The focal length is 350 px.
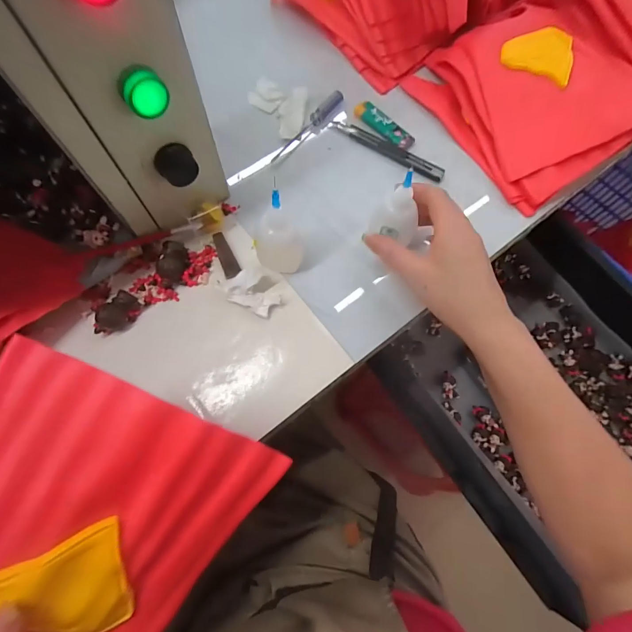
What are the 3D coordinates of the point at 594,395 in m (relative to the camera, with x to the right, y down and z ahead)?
(0.473, 0.135, 0.602)

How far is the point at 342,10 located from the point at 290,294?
0.37m

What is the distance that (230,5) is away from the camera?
473 millimetres

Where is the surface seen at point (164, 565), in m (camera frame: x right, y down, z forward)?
(-0.099, 0.163, 0.231)

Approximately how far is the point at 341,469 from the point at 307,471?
0.05 meters

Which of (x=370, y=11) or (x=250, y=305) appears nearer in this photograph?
(x=250, y=305)

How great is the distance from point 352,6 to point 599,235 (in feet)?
3.95

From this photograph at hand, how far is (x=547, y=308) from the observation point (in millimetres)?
669

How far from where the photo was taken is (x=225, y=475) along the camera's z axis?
242 mm

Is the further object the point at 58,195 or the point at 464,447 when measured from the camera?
the point at 464,447

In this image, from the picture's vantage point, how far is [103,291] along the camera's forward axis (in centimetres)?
33.7

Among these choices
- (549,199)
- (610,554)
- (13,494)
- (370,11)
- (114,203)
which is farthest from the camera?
(370,11)

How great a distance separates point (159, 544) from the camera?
22.6cm

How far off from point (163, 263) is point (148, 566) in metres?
0.23

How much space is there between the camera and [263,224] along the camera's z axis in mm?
297

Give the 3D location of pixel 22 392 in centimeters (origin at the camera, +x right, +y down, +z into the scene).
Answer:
(-15.8, 4.1, 19.1)

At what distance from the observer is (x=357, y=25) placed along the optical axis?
432 millimetres

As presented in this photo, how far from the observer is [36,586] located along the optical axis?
0.621ft

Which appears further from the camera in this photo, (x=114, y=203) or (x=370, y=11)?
(x=370, y=11)

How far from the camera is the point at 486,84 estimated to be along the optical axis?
0.38m

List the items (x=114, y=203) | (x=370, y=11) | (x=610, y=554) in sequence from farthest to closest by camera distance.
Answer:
(x=370, y=11), (x=114, y=203), (x=610, y=554)

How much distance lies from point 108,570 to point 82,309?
0.22 meters

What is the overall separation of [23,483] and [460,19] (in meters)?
0.57
